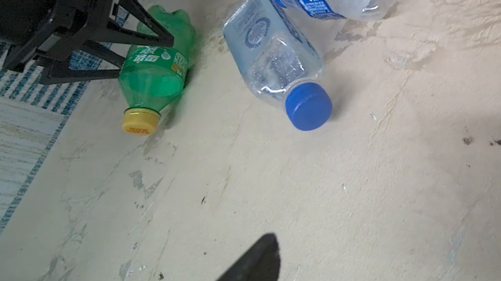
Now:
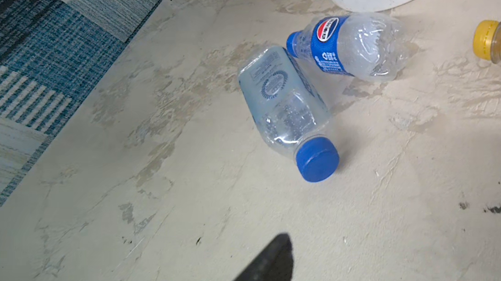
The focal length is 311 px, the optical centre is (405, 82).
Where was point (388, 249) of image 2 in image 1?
[389, 192]
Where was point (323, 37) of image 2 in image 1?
out of view
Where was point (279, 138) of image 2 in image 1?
[265, 88]
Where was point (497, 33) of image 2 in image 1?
out of view
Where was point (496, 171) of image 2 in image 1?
out of view
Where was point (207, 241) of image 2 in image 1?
[211, 199]
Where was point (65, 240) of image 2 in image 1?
[86, 209]
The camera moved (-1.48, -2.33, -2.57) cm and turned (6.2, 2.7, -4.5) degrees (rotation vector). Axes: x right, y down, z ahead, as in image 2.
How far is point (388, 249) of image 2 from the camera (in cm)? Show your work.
Match in image 1: (389, 192)
Lens distortion: small, but non-square pixels can throw off triangulation
Depth by eye: about 22.5 cm
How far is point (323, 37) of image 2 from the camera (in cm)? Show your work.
Match in image 1: out of view, so can't triangulate
Depth by eye: about 29.3 cm
